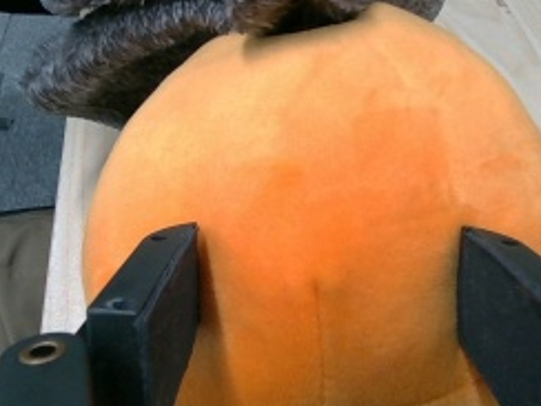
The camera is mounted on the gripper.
Would you say pixel [156, 43] is behind pixel [200, 176], depth-wise, from the camera's view?
(a) No
(b) Yes
(b) Yes
Please tell me the depth of pixel [89, 160] as seen from the camera.
(a) 226 mm
(b) 103 mm
(c) 47 mm
(d) 496 mm
(a) 226 mm
Seen from the camera, which is farther off, pixel [446, 384] or pixel [493, 36]?
(a) pixel [446, 384]
(b) pixel [493, 36]
(b) pixel [493, 36]
What's the range from the camera to pixel [114, 189]?
(a) 102 mm
(b) 67 mm
(c) 232 mm
(d) 153 mm
(a) 102 mm
I'd like the distance from the camera to pixel [207, 63].
(a) 63 mm
(b) 107 mm
(b) 107 mm
